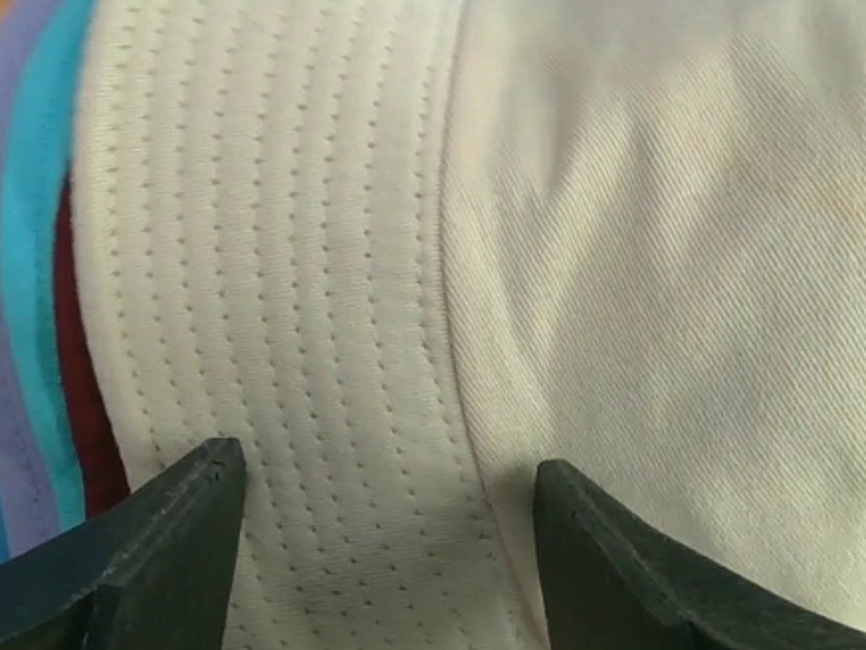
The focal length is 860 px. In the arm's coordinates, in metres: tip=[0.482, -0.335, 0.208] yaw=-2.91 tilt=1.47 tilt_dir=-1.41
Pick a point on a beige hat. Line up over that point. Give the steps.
Beige hat: at (702, 216)
Going straight down, the gripper lands at: (389, 471)
Offset right in the image ≈ 0.035 m
Offset up in the image ≈ 0.040 m
Image right, in the arm's axes = (cos(yaw), sin(yaw)) = (cos(-2.91), sin(-2.91)) = (-0.973, -0.230)
Image up, in the arm's axes = (-sin(yaw), cos(yaw)) = (0.230, -0.973)
Move = offset right * image right + offset up * image up = 0.035 * (-0.973, -0.230) + 0.040 * (0.230, -0.973) = (-0.025, -0.047) m
New position = tip + move = (0.482, -0.335) + (-0.025, -0.047) = (0.457, -0.382) m
Length of the move = sqrt((-0.025)^2 + (-0.047)^2) = 0.053 m
Lined up before moving (within 0.02 m)? 0.053 >= 0.02, so no
